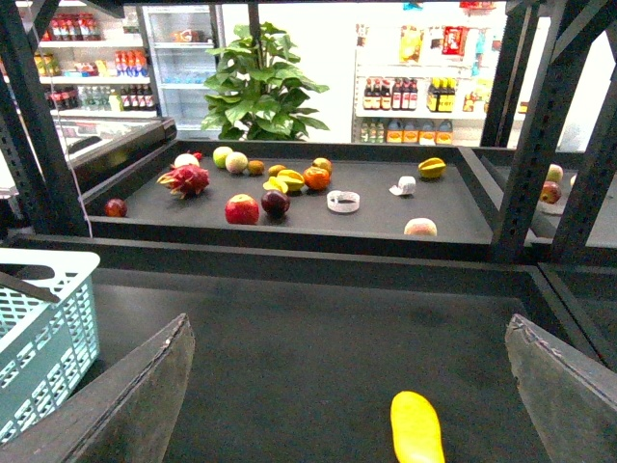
1. What's the distance to the surface at [232, 174] from the camera position in inches? Format: JSON
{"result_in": 56.8}
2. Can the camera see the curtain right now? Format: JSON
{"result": false}
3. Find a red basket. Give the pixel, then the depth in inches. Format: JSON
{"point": null, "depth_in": null}
4. Locate the basket and estimate the distance from the camera (inches). Format: JSON
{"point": [43, 332], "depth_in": 19.8}
5. what is distance of the surface at [21, 214] to the camera
[inches] Format: JSON
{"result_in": 37.2}
